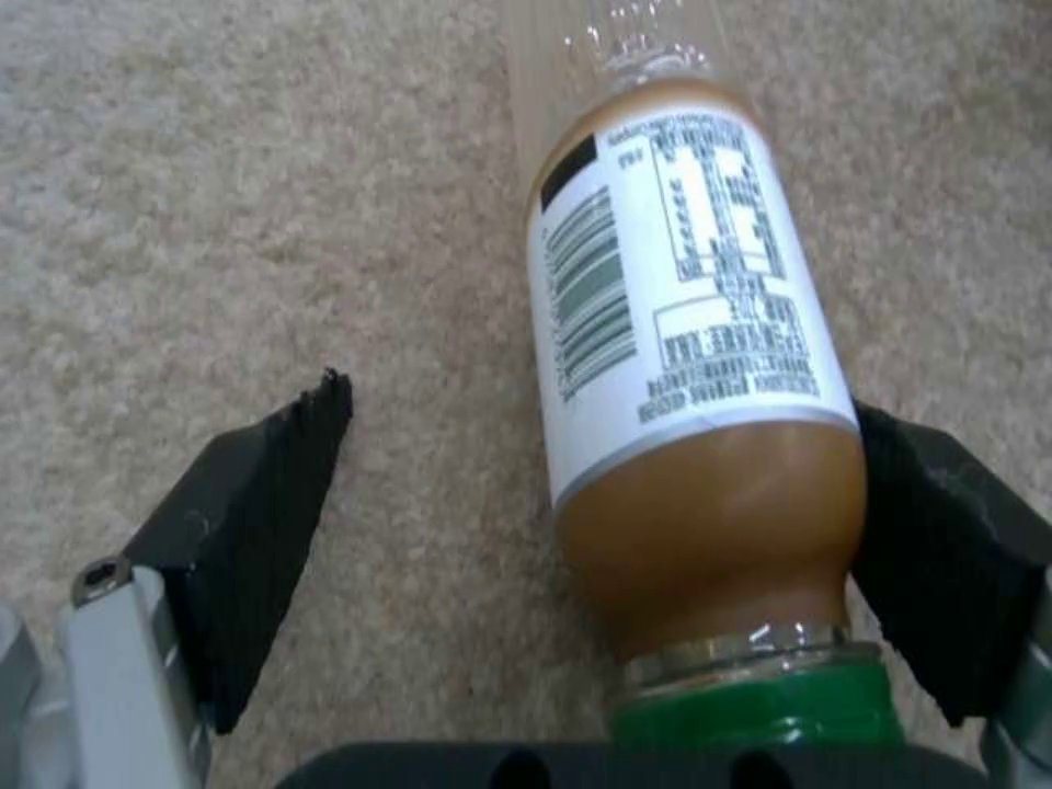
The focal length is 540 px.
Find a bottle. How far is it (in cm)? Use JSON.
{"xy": [707, 467], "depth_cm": 7.5}
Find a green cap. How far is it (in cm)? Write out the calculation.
Position in the image: (831, 702)
Endpoints: (618, 707), (891, 702)
Apparent size = sqrt((891 - 618)**2 + (707 - 702)**2) = 273 px
True size ~ 3.8 cm
Depth = focal length * true size / apparent size = 540 * 3.8 / 273 = 7.5 cm
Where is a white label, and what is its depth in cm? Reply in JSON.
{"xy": [681, 324], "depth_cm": 8.0}
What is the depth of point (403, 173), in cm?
14.8
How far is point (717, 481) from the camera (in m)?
0.075
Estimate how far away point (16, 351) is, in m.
0.119
